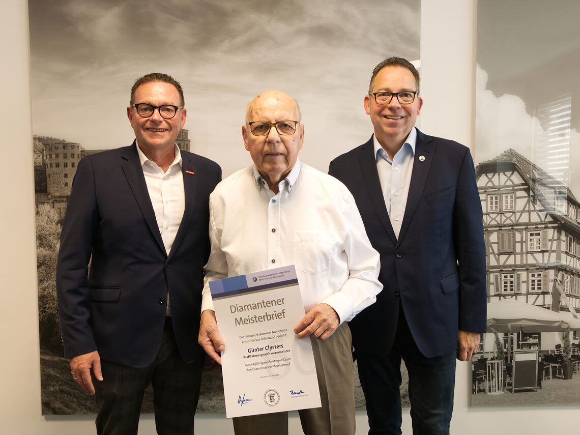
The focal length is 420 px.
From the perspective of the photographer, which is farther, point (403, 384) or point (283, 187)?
point (403, 384)

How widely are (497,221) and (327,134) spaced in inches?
45.5

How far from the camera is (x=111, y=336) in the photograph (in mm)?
1709

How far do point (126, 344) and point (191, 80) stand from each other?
1555mm

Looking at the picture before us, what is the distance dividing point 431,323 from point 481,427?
1394mm

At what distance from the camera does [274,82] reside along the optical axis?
2514 mm

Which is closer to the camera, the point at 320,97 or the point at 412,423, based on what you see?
the point at 412,423

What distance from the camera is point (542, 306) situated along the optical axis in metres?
2.61

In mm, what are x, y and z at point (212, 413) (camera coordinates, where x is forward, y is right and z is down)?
(2578, -483, 1213)

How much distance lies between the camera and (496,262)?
260cm

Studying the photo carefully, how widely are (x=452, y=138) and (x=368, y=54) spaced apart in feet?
2.33

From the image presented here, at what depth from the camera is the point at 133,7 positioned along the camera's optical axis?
244 cm

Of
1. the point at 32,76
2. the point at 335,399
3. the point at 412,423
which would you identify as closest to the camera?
the point at 335,399

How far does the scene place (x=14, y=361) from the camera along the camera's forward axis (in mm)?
2517

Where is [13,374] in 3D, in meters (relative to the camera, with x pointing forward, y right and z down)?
(2.52, -1.71, 0.97)

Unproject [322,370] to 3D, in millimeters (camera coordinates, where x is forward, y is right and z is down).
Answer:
(1527, 116, 556)

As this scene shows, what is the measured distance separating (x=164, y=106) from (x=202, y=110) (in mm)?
786

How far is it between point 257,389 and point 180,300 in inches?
20.0

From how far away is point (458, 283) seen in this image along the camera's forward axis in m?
1.83

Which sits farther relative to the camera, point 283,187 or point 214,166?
point 214,166

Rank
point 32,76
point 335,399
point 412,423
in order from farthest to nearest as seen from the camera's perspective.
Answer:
point 32,76
point 412,423
point 335,399

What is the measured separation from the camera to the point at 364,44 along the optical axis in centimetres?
251

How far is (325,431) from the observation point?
5.06 feet
